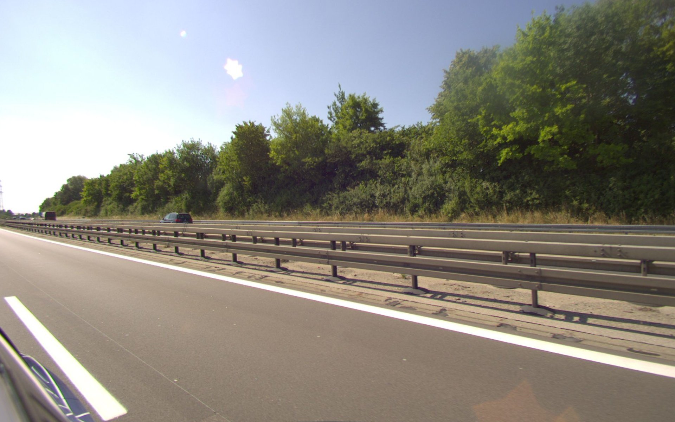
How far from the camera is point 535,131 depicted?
20.4m

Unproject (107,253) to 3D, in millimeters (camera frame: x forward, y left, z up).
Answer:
(15323, 9847, -1830)

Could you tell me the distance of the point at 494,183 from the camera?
23.4m

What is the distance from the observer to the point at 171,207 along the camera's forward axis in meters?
55.1

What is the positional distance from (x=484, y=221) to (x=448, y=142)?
721cm

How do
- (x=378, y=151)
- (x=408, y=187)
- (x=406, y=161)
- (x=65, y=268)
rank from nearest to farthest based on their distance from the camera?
1. (x=65, y=268)
2. (x=408, y=187)
3. (x=406, y=161)
4. (x=378, y=151)

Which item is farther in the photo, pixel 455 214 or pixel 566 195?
pixel 455 214

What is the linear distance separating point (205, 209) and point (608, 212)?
144ft

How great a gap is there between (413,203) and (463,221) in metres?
4.45

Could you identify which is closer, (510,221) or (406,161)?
(510,221)

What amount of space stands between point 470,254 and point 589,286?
295 cm

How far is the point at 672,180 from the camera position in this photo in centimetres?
1706

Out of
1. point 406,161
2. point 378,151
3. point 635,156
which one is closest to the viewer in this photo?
point 635,156

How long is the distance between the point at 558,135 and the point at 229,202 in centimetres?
3454

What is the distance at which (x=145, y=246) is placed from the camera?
17090 millimetres

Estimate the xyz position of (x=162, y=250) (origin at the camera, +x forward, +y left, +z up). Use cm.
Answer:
(1500, 727, -169)

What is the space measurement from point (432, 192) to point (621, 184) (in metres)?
10.6

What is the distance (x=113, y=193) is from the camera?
75514 mm

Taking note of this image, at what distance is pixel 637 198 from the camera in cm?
1818

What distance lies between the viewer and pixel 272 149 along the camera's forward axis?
146ft

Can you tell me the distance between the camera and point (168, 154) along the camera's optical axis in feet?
192

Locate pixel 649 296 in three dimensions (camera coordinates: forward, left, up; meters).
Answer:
(4.09, -3.70, -0.99)

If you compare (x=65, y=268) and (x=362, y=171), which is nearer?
(x=65, y=268)
